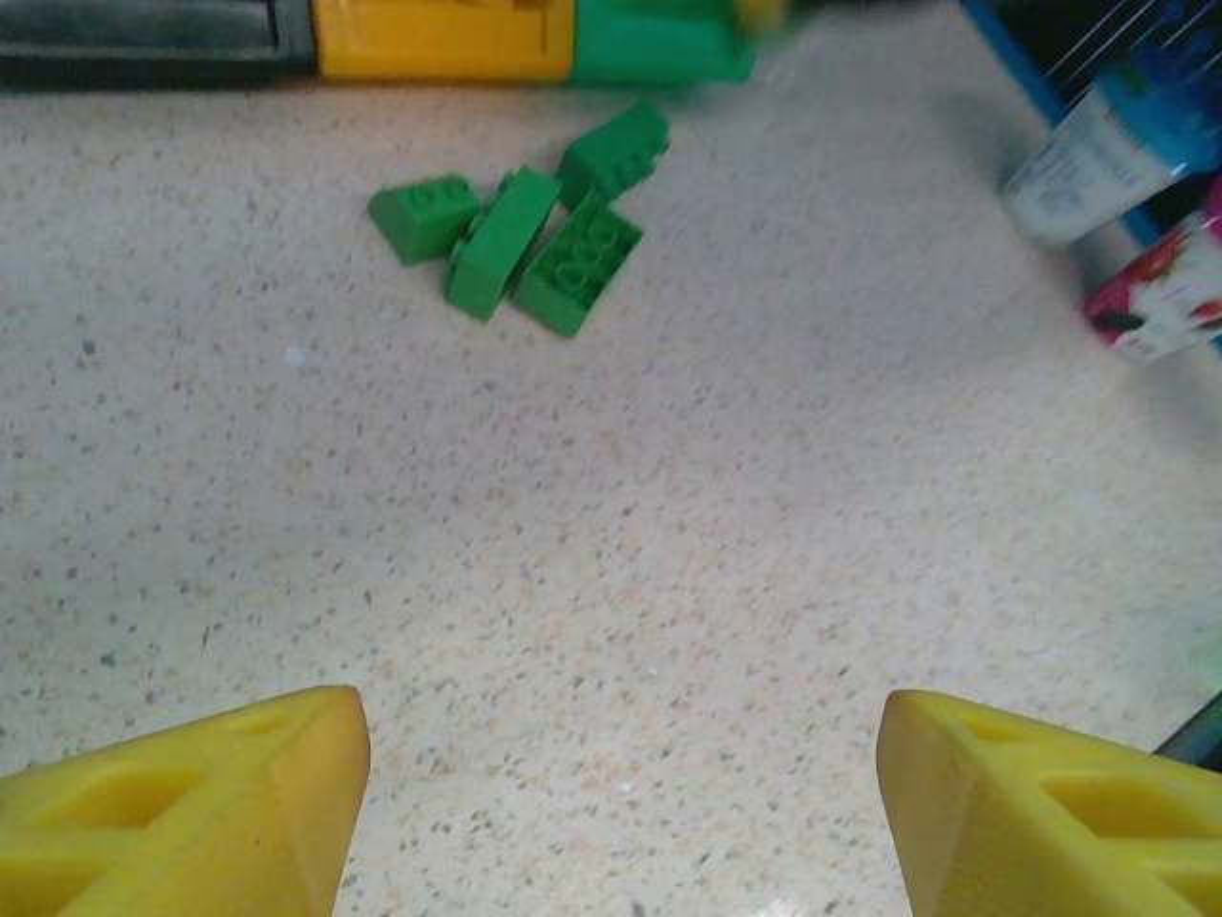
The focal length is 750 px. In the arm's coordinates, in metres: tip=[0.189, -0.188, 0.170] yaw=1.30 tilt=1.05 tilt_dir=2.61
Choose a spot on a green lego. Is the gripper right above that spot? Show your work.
Green lego: at (422, 218)
Going straight down, the gripper lands at: (404, 814)
Offset right in the picture ≈ -0.029 m (measured parallel to the ground, though from here the point appears right of the landing spot)
Offset up in the picture ≈ 0.204 m
Picture right, in the arm's axes = (cos(yaw), sin(yaw)) = (cos(1.30), sin(1.30)) = (0.267, 0.964)
Picture up, in the arm's axes = (-sin(yaw), cos(yaw)) = (-0.964, 0.267)
Move = offset right * picture right + offset up * picture up = -0.029 * (0.267, 0.964) + 0.204 * (-0.964, 0.267) = (-0.204, 0.027) m
Goal = tip + move = (0.189, -0.188) + (-0.204, 0.027) = (-0.015, -0.161) m
Length of the move = sqrt((-0.204)^2 + 0.027^2) = 0.206 m
Lined up (within 0.02 m)? 0.206 >= 0.02, so no
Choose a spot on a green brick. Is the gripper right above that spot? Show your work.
Green brick: at (485, 258)
Going straight down, the gripper lands at: (404, 814)
Offset right in the picture ≈ -0.002 m
Offset up in the picture ≈ 0.191 m
Picture right, in the arm's axes = (cos(yaw), sin(yaw)) = (cos(1.30), sin(1.30)) = (0.267, 0.964)
Picture up, in the arm's axes = (-sin(yaw), cos(yaw)) = (-0.964, 0.267)
Move = offset right * picture right + offset up * picture up = -0.002 * (0.267, 0.964) + 0.191 * (-0.964, 0.267) = (-0.185, 0.049) m
Goal = tip + move = (0.189, -0.188) + (-0.185, 0.049) = (0.004, -0.139) m
Length of the move = sqrt((-0.185)^2 + 0.049^2) = 0.191 m
Lined up (within 0.02 m)? 0.191 >= 0.02, so no
